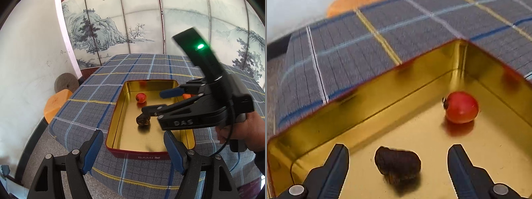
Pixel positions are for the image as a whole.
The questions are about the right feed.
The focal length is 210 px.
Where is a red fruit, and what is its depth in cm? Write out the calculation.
Pixel: (461, 107)
Edge pixels: (444, 109), (478, 105)
Size in the image = √((478 - 444)² + (109 - 105)²) = 34 px
Physical size ≈ 3.3 cm
Depth = focal length · physical size / size in the image = 210 · 3.3 / 34 = 20.4 cm
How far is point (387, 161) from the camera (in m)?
0.157
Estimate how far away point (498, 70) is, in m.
0.198
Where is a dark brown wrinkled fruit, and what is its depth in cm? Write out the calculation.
Pixel: (397, 165)
Edge pixels: (375, 163), (420, 170)
Size in the image = √((420 - 375)² + (170 - 163)²) = 46 px
Physical size ≈ 3.7 cm
Depth = focal length · physical size / size in the image = 210 · 3.7 / 46 = 16.9 cm
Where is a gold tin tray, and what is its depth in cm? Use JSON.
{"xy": [365, 94], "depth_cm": 20.0}
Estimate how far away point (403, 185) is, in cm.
17.3
